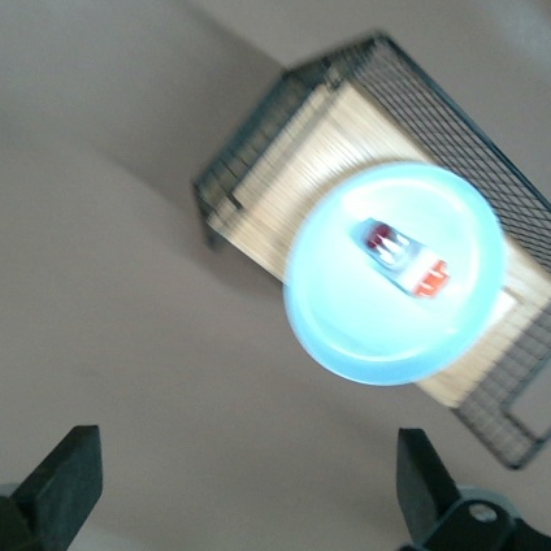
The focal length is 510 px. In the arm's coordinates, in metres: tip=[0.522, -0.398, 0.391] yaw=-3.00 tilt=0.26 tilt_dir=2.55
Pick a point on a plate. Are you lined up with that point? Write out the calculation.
Plate: pixel (374, 337)
Where the gripper would land: (199, 233)
Error right in the image ≈ 0.139 m
Error up in the image ≈ -0.072 m
Image right, in the arm's axes = (cos(yaw), sin(yaw)) = (cos(-3.00), sin(-3.00)) = (-0.990, -0.141)
Image up, in the arm's axes = (-sin(yaw), cos(yaw)) = (0.141, -0.990)
Move = error right · image right + error up · image up = 0.139 · (-0.990, -0.141) + (-0.072) · (0.141, -0.990) = (-0.148, 0.052) m
New position = tip + move = (0.522, -0.398) + (-0.148, 0.052) = (0.374, -0.346) m
Length of the move = √((-0.148)² + 0.052²) = 0.157 m
Lined up (within 0.02 m)? 0.157 ≥ 0.02, so no
